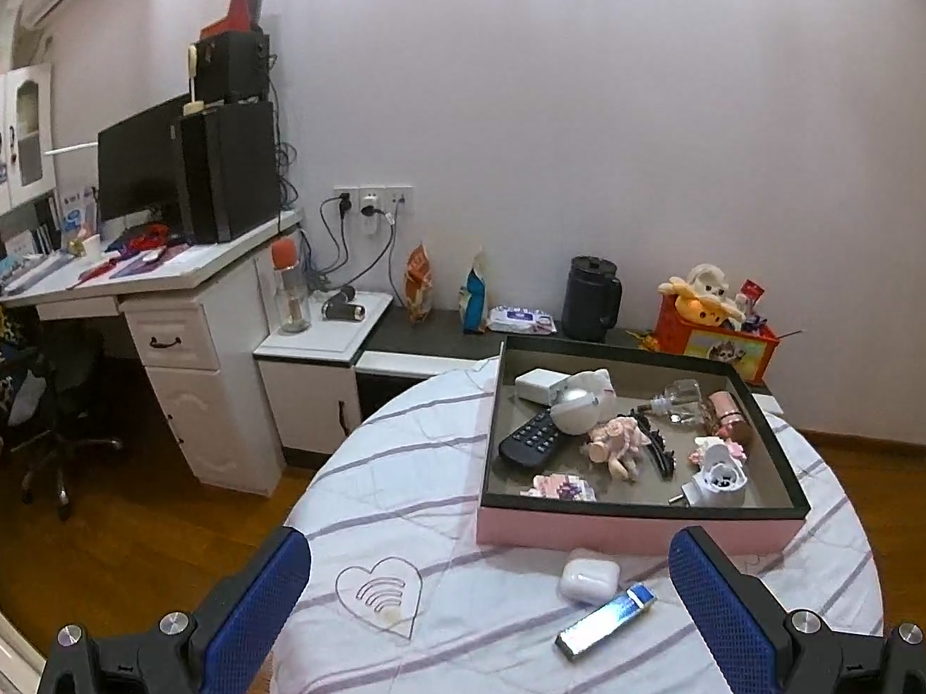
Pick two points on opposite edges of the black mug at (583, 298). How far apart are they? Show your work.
Physical size: about 15.4 cm
Opposite edges: (564, 295), (619, 304)
Size in pixels = sqrt((619 - 564)^2 + (304 - 295)^2) = 56 px
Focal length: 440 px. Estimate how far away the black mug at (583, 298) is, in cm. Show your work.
Distance from the camera = focal length * physical size / size in pixels = 440 * 15.4 / 56 = 121.0 cm
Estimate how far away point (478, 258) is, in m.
1.12
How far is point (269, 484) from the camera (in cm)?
121.2
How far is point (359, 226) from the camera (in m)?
1.20
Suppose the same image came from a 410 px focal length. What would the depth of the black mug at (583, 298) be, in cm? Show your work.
Distance from the camera = focal length * physical size / size in pixels = 410 * 15.4 / 56 = 112.8 cm
